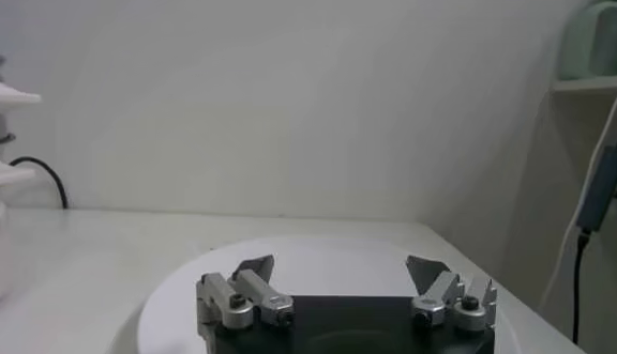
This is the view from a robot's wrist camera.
Looking through the camera, the point at <491, 77> is about 61.4 centimetres away.
The 3D distance between the point at <475, 140> and the point at <23, 170> comes to 64.5 centimetres.
Looking through the camera, the point at <480, 39> is about 59.7 centimetres away.
The point at <439, 348> sits 12.7 centimetres from the camera.
Along the camera's viewing axis, the point at <23, 170> is 30.0 centimetres out.
